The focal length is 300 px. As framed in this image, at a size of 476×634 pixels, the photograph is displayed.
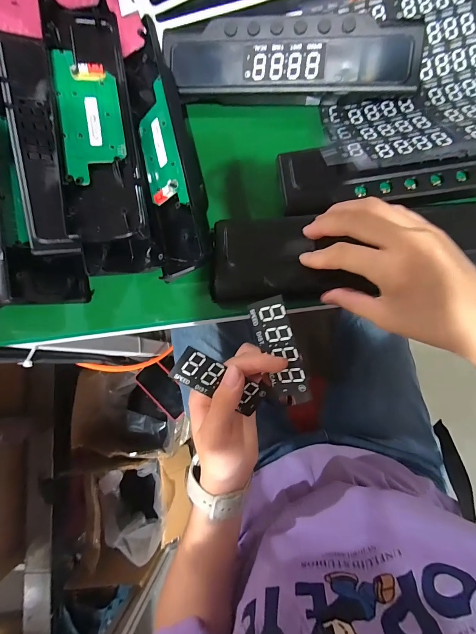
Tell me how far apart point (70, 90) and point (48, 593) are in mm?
1232

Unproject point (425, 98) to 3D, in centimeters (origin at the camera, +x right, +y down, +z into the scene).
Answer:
(18.8, -21.9, 29.9)

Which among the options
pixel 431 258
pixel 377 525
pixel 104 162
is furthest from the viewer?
pixel 104 162

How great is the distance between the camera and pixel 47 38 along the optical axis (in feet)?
0.897

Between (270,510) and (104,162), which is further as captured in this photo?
(270,510)

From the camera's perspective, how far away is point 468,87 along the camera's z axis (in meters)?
0.295

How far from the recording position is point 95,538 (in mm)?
825

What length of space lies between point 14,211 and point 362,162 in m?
0.321

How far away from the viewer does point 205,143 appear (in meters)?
0.319

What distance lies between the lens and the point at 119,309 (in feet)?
0.998

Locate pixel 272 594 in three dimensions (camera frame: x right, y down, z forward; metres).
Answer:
(0.026, 0.204, 0.220)

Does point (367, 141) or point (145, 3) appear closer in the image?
point (367, 141)

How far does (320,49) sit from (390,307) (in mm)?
252

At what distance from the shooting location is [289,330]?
0.225 metres

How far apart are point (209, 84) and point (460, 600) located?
17.57 inches

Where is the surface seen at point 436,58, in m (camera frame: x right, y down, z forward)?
(0.201, -0.263, 0.303)

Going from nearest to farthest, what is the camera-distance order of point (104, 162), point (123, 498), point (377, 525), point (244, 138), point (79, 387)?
point (377, 525)
point (104, 162)
point (244, 138)
point (79, 387)
point (123, 498)

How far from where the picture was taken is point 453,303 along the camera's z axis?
19.0cm

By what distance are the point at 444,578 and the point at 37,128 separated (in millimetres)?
495

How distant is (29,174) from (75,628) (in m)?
1.158

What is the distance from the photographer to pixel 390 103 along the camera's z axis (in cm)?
30.1

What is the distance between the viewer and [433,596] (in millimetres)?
189
